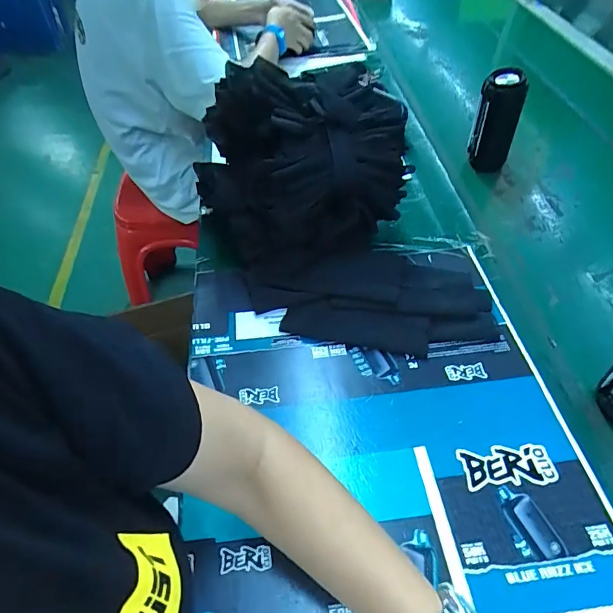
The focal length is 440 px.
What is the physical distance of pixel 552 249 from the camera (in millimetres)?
596

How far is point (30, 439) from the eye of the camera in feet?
0.614

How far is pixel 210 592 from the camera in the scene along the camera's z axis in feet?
1.157

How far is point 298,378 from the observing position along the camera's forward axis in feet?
1.571

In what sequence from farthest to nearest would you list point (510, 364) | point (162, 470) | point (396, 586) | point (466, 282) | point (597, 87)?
point (597, 87) → point (466, 282) → point (510, 364) → point (396, 586) → point (162, 470)

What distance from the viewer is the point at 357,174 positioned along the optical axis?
1.585 feet

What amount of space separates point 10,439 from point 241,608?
25.7 centimetres

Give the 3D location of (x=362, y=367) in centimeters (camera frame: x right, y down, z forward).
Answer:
(6.1, 6.7, 48.8)

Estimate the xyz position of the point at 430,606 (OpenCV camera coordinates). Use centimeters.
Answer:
(8.0, 19.2, 28.4)

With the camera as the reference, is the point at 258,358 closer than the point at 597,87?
Yes

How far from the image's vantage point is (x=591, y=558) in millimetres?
363

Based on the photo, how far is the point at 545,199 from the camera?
2.146 feet

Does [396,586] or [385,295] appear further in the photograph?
[385,295]

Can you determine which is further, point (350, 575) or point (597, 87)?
point (597, 87)

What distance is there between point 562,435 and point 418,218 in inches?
13.18

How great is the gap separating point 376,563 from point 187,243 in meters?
0.945

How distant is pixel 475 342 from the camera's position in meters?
0.501

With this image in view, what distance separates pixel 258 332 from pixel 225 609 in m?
0.273

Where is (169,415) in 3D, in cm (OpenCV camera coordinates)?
(-7.8, 6.2, 25.3)

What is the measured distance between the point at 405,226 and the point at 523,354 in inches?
9.47

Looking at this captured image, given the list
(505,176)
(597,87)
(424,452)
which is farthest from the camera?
(597,87)

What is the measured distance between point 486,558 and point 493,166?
0.578 metres

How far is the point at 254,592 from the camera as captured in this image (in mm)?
355
